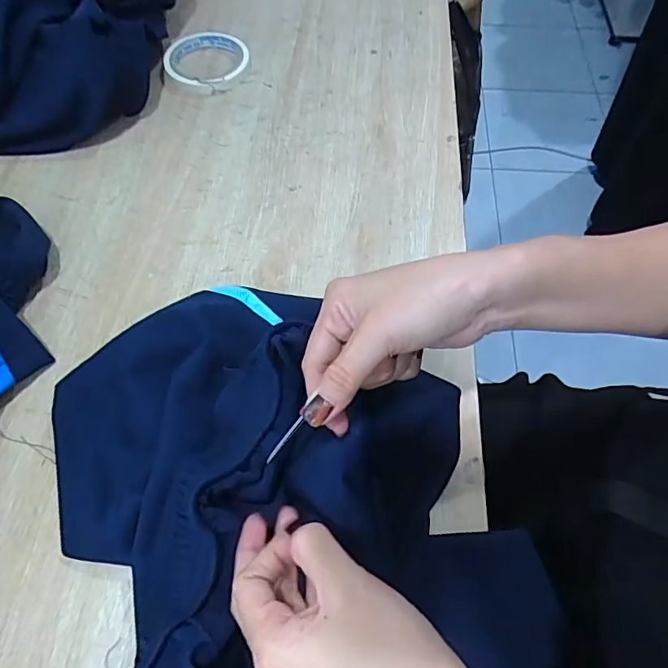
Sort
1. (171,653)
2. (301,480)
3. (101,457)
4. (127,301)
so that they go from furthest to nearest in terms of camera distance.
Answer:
1. (127,301)
2. (101,457)
3. (301,480)
4. (171,653)

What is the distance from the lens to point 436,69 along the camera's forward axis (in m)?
0.577

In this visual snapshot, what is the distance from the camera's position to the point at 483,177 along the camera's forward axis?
61.48 inches

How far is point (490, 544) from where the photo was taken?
1.092 feet

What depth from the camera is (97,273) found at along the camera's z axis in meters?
0.439

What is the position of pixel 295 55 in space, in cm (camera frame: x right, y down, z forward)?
(-4.4, -32.0, 58.9)

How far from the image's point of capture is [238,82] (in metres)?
0.554

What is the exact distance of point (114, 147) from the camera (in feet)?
1.682

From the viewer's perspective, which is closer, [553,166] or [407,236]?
[407,236]

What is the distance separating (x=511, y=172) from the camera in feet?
5.204

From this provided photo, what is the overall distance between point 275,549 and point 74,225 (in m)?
0.354

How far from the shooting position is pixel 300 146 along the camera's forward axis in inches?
20.33

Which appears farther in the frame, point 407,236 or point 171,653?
point 407,236

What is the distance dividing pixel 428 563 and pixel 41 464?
0.272 m

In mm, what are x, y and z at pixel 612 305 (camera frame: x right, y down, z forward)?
(161, -17, 297)

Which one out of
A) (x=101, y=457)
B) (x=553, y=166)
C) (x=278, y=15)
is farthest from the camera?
(x=553, y=166)

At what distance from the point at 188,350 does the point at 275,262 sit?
0.412 ft

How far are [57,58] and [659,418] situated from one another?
0.609 meters

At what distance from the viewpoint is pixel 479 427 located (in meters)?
0.380

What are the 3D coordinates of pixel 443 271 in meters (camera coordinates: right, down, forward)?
(0.058, -0.033, 0.270)

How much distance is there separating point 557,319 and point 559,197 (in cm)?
141.8

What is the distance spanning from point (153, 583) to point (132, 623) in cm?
3.2

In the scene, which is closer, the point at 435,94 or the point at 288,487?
the point at 288,487
